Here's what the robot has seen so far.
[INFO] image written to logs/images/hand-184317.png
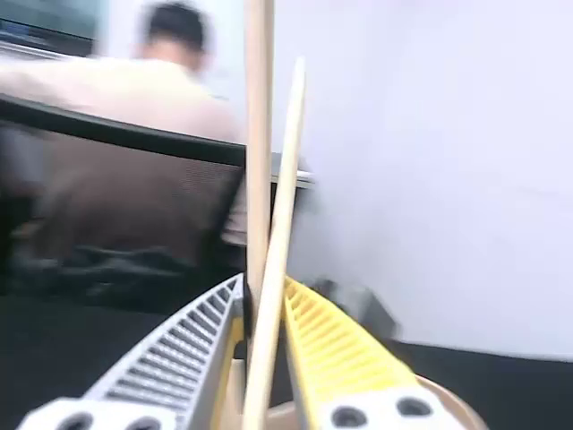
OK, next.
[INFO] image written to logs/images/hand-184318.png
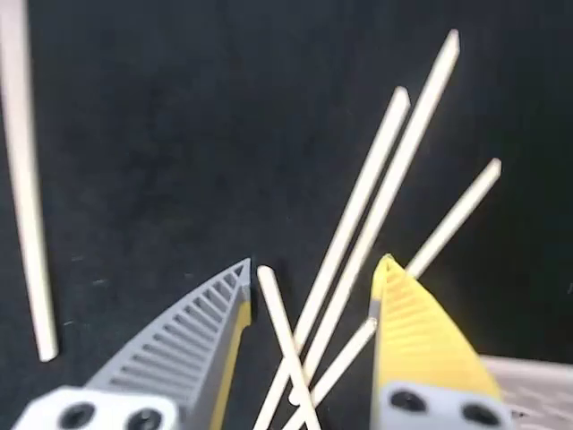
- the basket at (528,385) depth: 181 mm
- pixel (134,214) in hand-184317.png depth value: 706 mm
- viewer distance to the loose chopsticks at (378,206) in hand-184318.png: 187 mm
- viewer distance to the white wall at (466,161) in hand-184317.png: 1335 mm
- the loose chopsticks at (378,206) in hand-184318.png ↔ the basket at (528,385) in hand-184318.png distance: 103 mm
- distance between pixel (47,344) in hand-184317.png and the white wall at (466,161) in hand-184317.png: 1280 mm
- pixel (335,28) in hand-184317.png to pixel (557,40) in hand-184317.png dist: 1216 mm
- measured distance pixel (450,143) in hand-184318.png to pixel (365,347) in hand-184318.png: 101 mm
